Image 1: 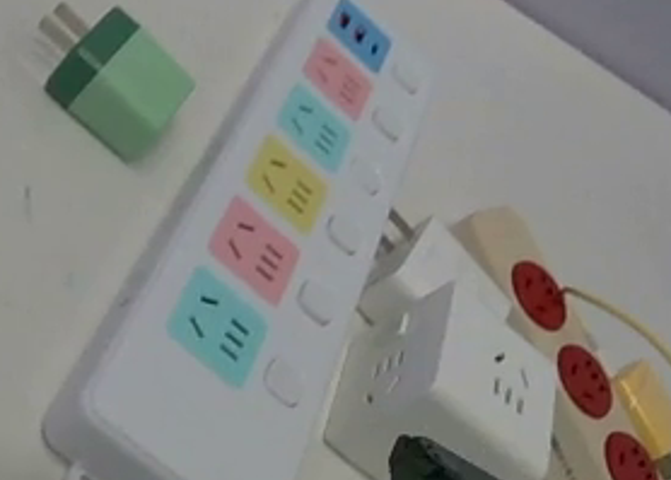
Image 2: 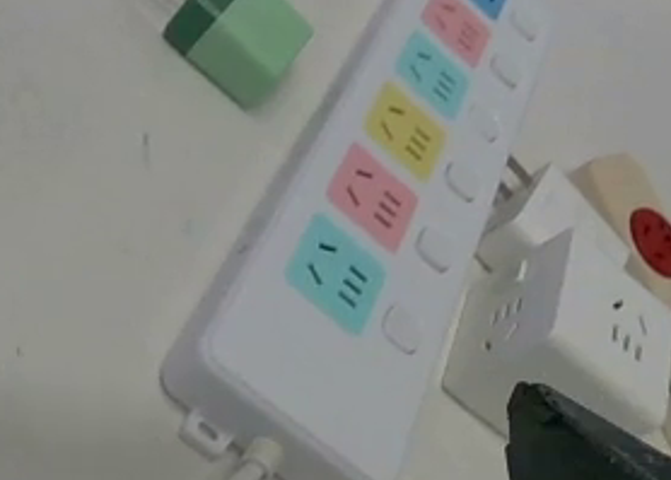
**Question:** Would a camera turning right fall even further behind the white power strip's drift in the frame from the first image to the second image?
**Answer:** no

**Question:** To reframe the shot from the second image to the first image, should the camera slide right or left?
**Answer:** right

